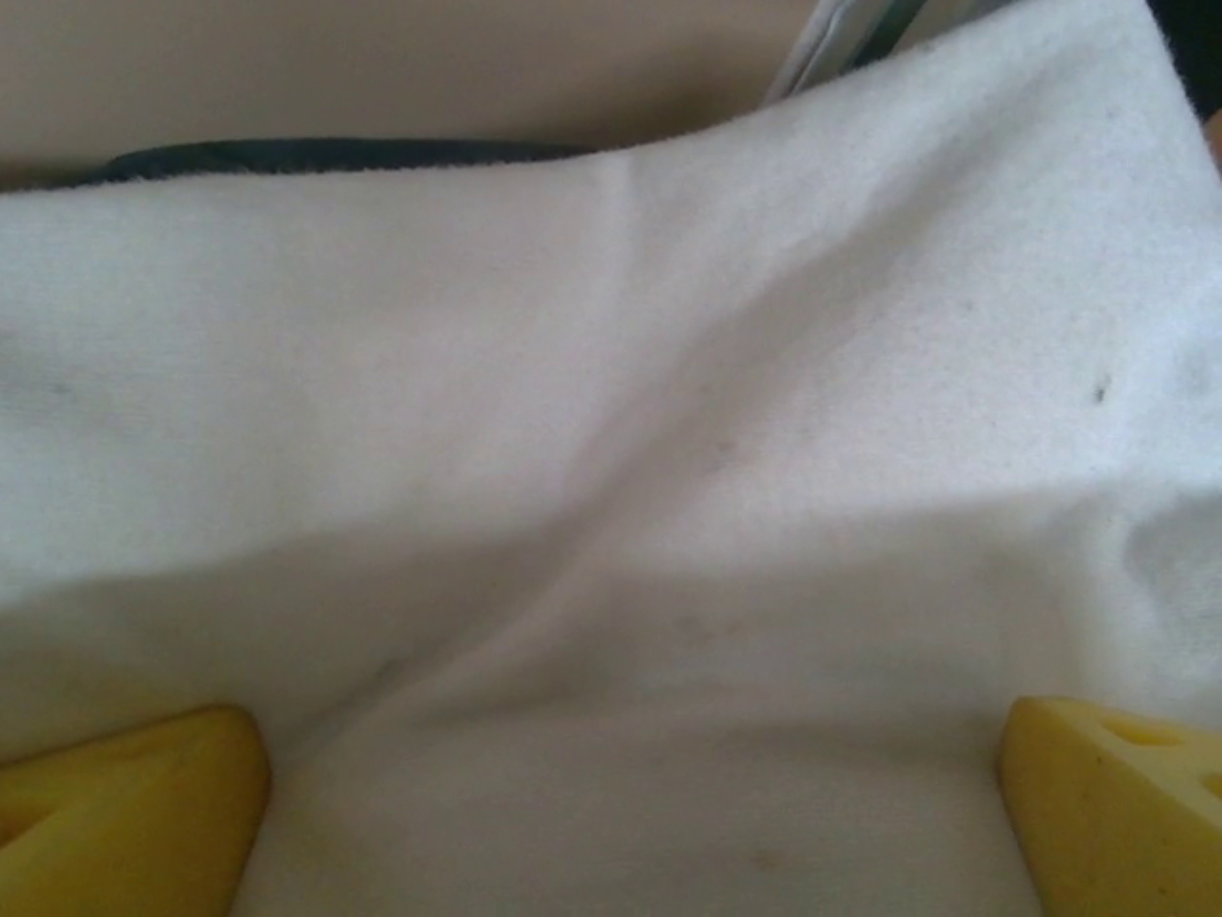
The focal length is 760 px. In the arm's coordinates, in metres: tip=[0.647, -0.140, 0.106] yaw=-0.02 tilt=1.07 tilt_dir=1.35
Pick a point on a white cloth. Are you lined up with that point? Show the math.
White cloth: pixel (631, 516)
Spot straight below the gripper: (627, 745)
Error right in the picture ≈ -0.003 m
Error up in the picture ≈ 0.026 m
Picture right, in the arm's axes = (cos(yaw), sin(yaw)) = (cos(-0.02), sin(-0.02)) = (1.000, -0.020)
Picture up, in the arm's axes = (-sin(yaw), cos(yaw)) = (0.020, 1.000)
Move = error right * picture right + error up * picture up = -0.003 * (1.000, -0.020) + 0.026 * (0.020, 1.000) = (-0.002, 0.026) m
New position = tip + move = (0.647, -0.140) + (-0.002, 0.026) = (0.645, -0.114) m
Distance to move = sqrt((-0.002)^2 + 0.026^2) = 0.026 m
Lined up (within 0.02 m)? 0.026 >= 0.02, so no
